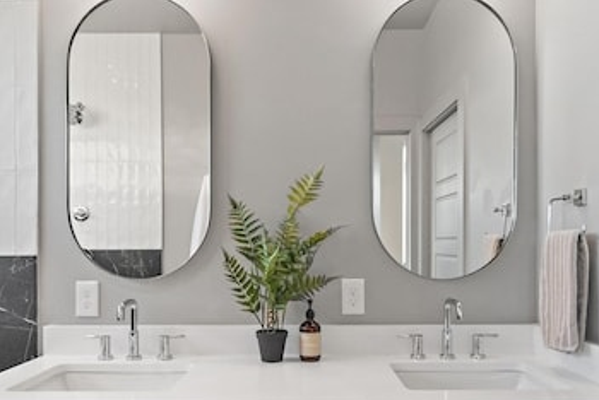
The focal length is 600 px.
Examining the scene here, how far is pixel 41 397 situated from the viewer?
4.44ft

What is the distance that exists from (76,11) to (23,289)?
36.5 inches

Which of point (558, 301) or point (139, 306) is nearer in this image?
point (558, 301)

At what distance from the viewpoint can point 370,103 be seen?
1979mm

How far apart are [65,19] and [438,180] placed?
1.33 meters

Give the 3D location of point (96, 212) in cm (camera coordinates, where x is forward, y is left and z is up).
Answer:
(194, 66, -4)

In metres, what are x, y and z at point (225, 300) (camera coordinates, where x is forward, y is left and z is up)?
(1.93, 0.24, -0.33)

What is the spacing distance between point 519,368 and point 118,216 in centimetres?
135

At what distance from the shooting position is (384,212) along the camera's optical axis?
76.4 inches

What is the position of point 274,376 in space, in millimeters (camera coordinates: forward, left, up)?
(1581, 68, -482)

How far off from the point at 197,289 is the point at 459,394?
0.92 meters

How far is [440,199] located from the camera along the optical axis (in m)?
1.93

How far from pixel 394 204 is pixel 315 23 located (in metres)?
0.65

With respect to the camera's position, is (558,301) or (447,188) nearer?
(558,301)

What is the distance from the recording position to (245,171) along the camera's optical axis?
6.46 feet

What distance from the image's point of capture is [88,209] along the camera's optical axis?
194cm

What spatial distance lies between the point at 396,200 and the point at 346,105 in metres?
0.35

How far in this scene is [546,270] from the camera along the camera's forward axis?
167 cm

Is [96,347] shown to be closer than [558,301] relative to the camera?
No

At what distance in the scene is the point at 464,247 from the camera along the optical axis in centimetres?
192

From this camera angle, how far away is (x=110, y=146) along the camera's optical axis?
1.95 meters
